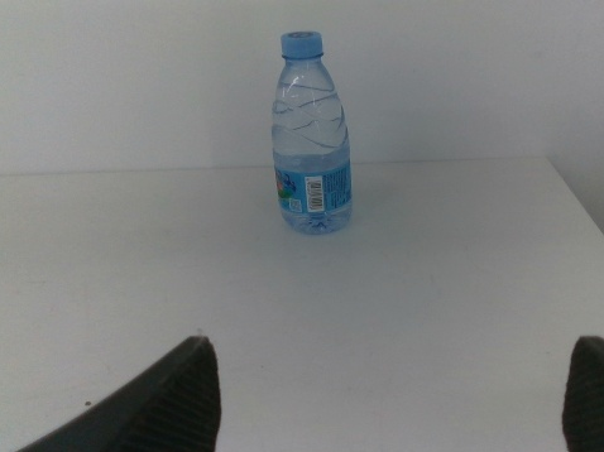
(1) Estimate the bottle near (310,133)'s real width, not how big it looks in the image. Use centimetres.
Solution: My estimate is 6.2 centimetres.
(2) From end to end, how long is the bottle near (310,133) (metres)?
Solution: Roughly 0.166 metres at its longest.
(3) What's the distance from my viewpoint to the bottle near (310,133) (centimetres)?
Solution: It's roughly 46.2 centimetres from the lens.
